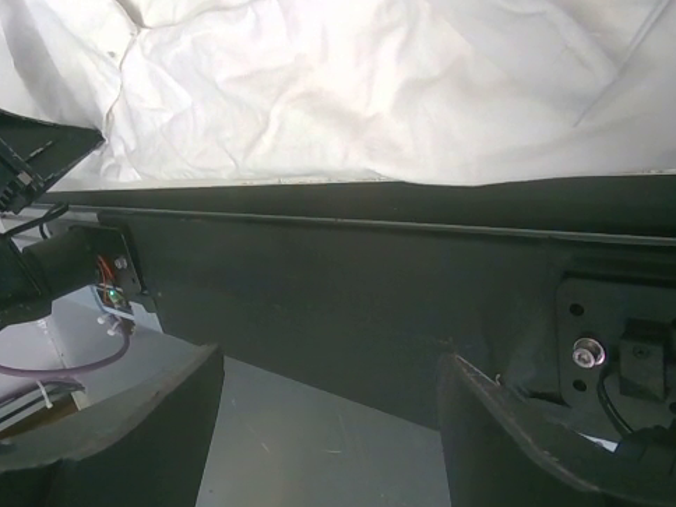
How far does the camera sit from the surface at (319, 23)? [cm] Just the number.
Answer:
28.3
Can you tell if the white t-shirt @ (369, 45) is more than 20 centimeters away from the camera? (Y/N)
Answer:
Y
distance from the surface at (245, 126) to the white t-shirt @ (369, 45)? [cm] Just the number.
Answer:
10.6
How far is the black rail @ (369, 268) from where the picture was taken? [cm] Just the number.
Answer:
33.4
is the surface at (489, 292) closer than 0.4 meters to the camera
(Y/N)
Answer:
Y
